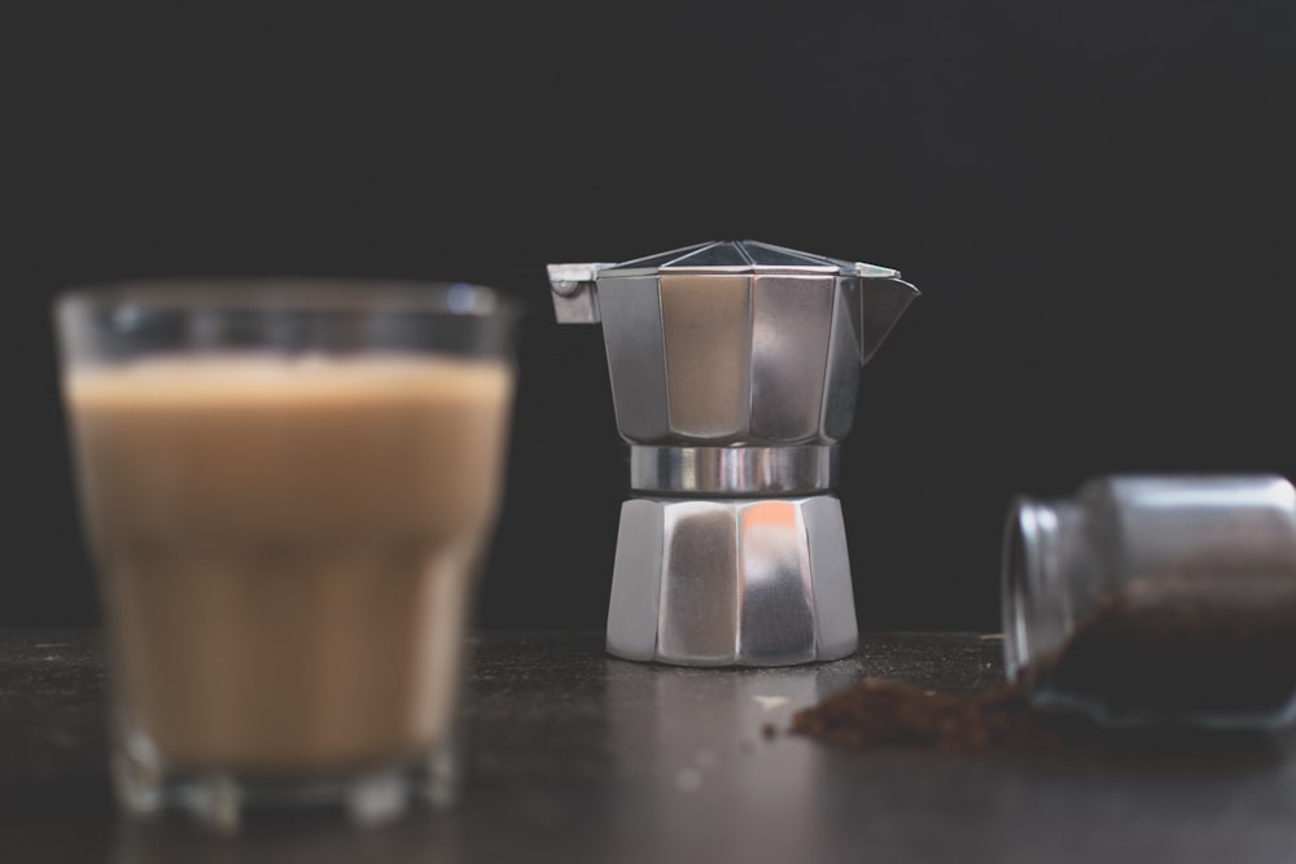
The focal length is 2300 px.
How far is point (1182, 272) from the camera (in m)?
0.728
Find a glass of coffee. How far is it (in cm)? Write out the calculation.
Position in the image: (288, 533)
Edges: (280, 808), (292, 284)
Apparent span = √((292 - 280)² + (808 - 284)²) = 524 px
Real span ≈ 9.8 cm
Depth = focal length · real span / apparent span = 2300 · 9.8 / 524 = 43.0 cm
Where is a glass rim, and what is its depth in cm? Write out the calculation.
Position in the image: (296, 295)
Edges: (58, 295), (521, 307)
Apparent span = √((521 - 58)² + (307 - 295)²) = 463 px
Real span ≈ 8.6 cm
Depth = focal length · real span / apparent span = 2300 · 8.6 / 463 = 42.7 cm
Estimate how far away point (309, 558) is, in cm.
42.9
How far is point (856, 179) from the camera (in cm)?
73.6
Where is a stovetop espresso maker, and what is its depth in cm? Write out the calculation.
Position in the image: (731, 446)
Edges: (731, 663), (735, 244)
Apparent span = √((735 - 731)² + (663 - 244)²) = 419 px
Real span ≈ 11.8 cm
Depth = focal length · real span / apparent span = 2300 · 11.8 / 419 = 64.8 cm
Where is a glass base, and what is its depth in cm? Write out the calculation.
Position in the image: (279, 795)
Edges: (115, 790), (458, 790)
Apparent span = 458 - 115 = 343 px
Real span ≈ 6.5 cm
Depth = focal length · real span / apparent span = 2300 · 6.5 / 343 = 43.6 cm
